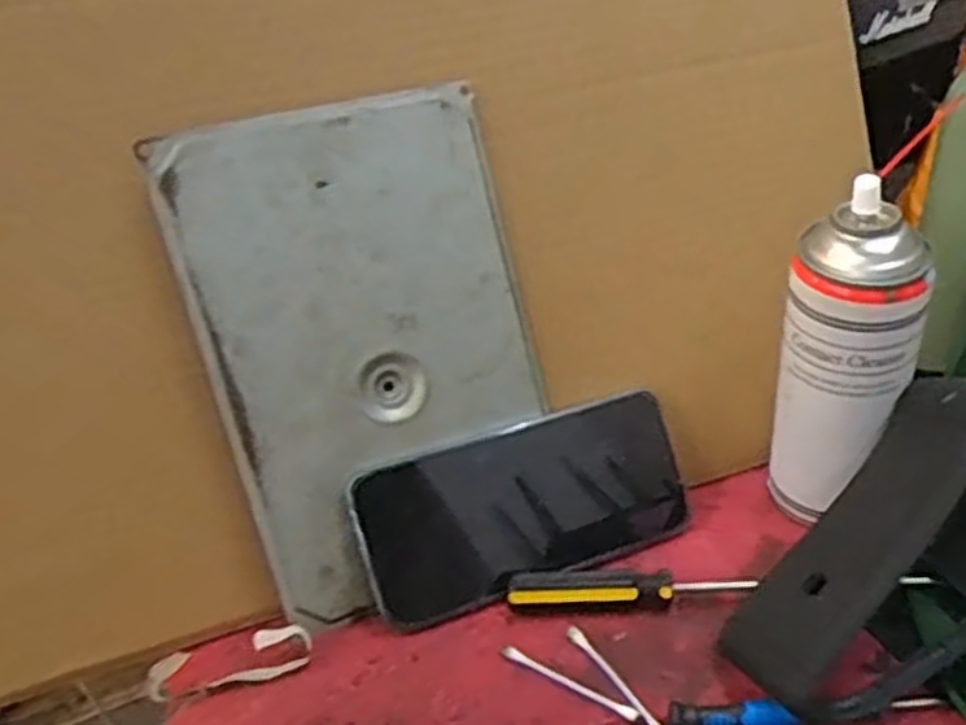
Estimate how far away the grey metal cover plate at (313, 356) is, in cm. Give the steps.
Endpoints: (213, 124), (367, 608)
Physical size ≈ 24.8 cm
Apparent size = sqrt((367 - 213)^2 + (608 - 124)^2) = 508 px
Focal length ≈ 980 px
Depth = focal length * physical size / apparent size = 980 * 24.8 / 508 = 47.8 cm
